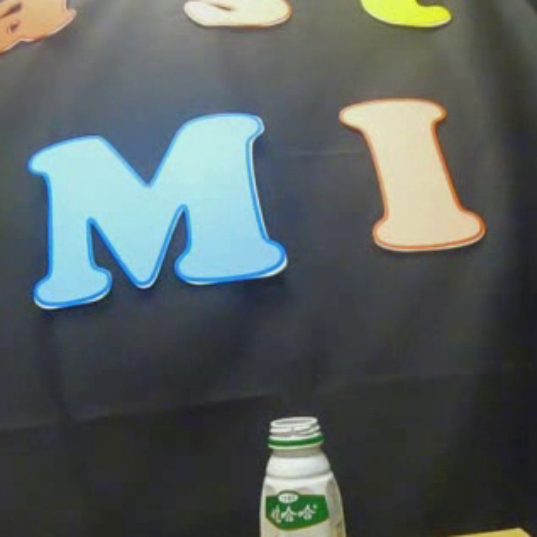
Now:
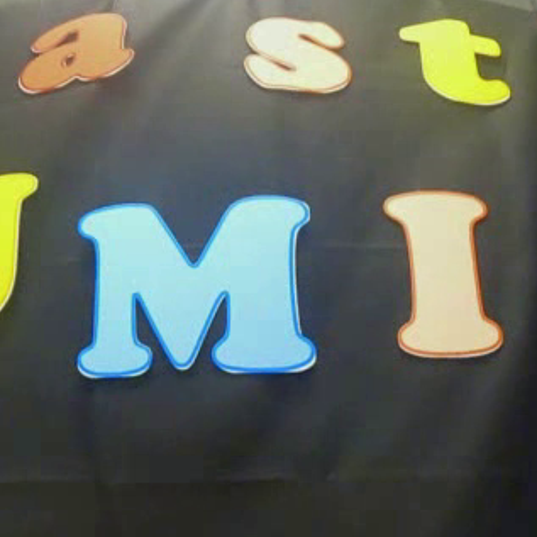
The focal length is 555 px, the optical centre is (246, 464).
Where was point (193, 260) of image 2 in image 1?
[148, 180]
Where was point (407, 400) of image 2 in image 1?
[391, 300]
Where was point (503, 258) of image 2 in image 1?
[470, 154]
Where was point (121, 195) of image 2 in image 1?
[70, 133]
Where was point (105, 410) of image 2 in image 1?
[68, 344]
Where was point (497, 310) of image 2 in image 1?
[473, 202]
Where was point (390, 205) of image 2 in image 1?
[346, 115]
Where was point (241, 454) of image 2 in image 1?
[218, 375]
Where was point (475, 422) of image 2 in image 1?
[469, 317]
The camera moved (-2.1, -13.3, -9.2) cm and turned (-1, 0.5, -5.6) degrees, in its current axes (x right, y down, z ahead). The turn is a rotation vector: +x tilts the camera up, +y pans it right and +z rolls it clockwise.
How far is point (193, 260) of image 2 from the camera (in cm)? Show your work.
Same point in image 1: (148, 180)
Lens distortion: too large to triangulate
Depth ≈ 75.1 cm
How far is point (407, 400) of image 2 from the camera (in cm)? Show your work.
Same point in image 1: (391, 300)
Lens distortion: too large to triangulate
Depth ≈ 78.0 cm
